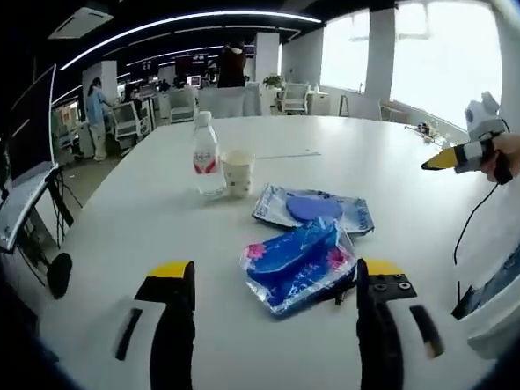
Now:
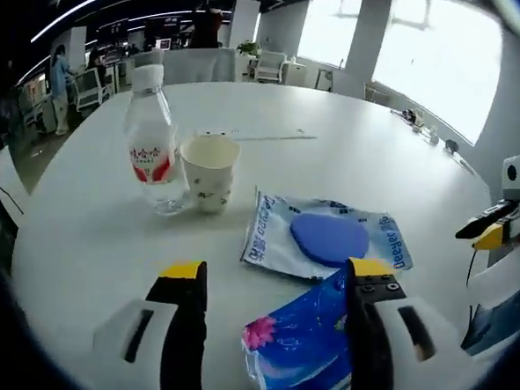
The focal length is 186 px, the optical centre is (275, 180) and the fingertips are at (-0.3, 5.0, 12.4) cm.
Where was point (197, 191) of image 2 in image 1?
[230, 181]
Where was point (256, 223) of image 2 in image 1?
[263, 198]
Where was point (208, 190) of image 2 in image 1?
[236, 180]
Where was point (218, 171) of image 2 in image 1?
[241, 167]
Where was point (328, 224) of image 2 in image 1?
[313, 202]
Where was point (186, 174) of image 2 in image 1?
[224, 172]
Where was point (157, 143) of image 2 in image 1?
[209, 152]
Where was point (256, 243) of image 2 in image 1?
[261, 208]
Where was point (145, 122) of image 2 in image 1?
[202, 141]
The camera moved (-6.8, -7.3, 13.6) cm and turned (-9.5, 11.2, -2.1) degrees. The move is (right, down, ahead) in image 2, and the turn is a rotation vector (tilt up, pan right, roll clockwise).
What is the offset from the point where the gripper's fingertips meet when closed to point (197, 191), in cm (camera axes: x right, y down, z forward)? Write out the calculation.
In image 1: (230, 181)
Lens distortion: small
Without the rotation = (230, 181) rotated by (9.5, -11.2, 2.1) degrees = (189, 146)
Disparity in y = 146 - 191 = -45 px
Pixels from centre = 146 - 180 = -34 px
Depth = (focal length * move down - pixels from centre * move ahead) / disparity = (186 * (-7.3) - (-34) * 13.6) / (-45) = (-1357.8 - (-462.4)) / (-45) = -895.4 / (-45) = 19.9 cm
Right of the camera ≈ -9.0 cm
Down from the camera ≈ 1.3 cm
From the fingertips = (right, down, depth) - fingertips = (-9.0, 1.3, 19.9) - (-0.3, 5.0, 12.4) = (-8.7, -3.7, 7.5) cm
Between the fingers? no
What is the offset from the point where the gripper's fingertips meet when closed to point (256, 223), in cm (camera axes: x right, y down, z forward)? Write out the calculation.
In image 1: (263, 198)
Lens distortion: small
Without the rotation = (263, 198) rotated by (9.5, -11.2, 2.1) degrees = (225, 166)
Disparity in y = 166 - 223 = -57 px
Pixels from centre = 166 - 180 = -14 px
Depth = (focal length * move down - pixels from centre * move ahead) / disparity = (186 * (-7.3) - (-14) * 13.6) / (-57) = (-1357.8 - (-190.4)) / (-57) = -1167.4 / (-57) = 20.5 cm
Right of the camera = (x - centre x) * depth / focal length = (256 - 275) * 20.5 / 186 = -2.1 cm
Down from the camera = (y - centre y) * depth / focal length = (223 - 180) * 20.5 / 186 = 4.7 cm
From the fingertips = (right, down, depth) - fingertips = (-2.1, 4.7, 20.5) - (-0.3, 5.0, 12.4) = (-1.8, -0.3, 8.1) cm
Between the fingers? no
